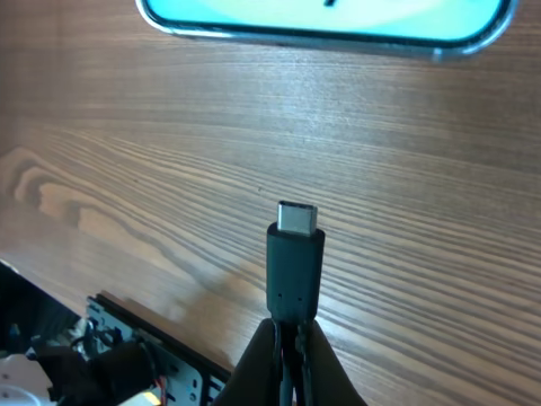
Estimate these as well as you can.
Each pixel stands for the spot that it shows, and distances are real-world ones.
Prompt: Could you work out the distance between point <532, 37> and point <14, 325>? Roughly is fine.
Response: 276 cm

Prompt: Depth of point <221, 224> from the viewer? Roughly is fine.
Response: 41 cm

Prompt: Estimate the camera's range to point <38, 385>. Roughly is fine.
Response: 33 cm

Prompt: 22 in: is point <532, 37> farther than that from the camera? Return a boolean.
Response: False

